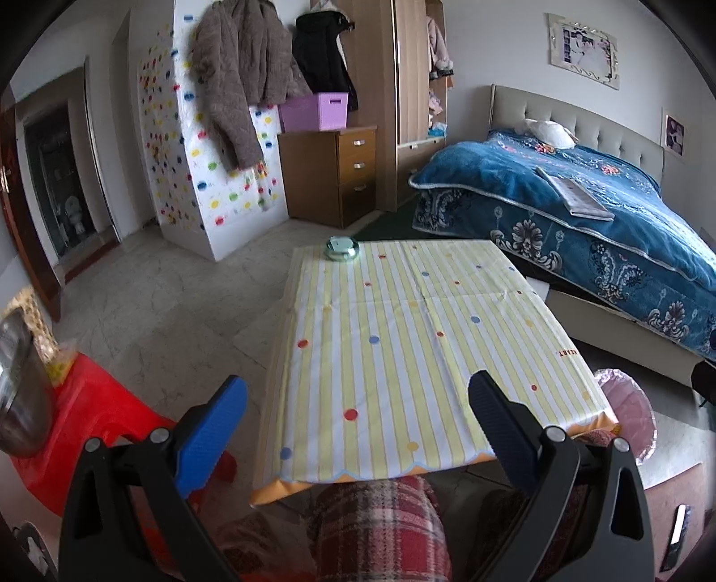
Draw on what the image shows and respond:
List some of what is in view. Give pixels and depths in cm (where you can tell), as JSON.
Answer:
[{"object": "small round green tin", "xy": [341, 249], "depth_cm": 52.7}, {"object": "blue blanket", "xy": [522, 183], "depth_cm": 55.0}, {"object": "low table", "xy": [403, 340], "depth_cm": 37.0}, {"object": "pink bag", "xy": [627, 408]}, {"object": "metal pot", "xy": [20, 381]}, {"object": "red plastic stool", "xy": [90, 417]}]

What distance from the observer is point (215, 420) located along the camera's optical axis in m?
0.078

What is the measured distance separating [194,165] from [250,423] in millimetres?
1180

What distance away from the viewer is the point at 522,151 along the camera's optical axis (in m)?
1.188

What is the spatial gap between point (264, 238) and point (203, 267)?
0.411 meters

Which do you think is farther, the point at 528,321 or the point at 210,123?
the point at 210,123

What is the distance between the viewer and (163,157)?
1.111m

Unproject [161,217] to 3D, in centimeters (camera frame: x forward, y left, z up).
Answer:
(151.1, 136.8, 59.3)

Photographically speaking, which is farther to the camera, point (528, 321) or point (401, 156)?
point (401, 156)

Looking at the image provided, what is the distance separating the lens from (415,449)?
0.250 meters

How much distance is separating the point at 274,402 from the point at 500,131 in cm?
246.8

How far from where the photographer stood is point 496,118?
1.796m

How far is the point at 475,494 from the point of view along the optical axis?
517 millimetres

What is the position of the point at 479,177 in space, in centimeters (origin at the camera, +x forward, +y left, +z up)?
(58.0, -30.0, 30.5)

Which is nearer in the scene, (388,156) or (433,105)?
(388,156)

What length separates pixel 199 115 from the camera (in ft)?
3.059

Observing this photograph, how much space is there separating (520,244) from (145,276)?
1919 mm

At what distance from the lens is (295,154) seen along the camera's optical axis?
4.699 feet
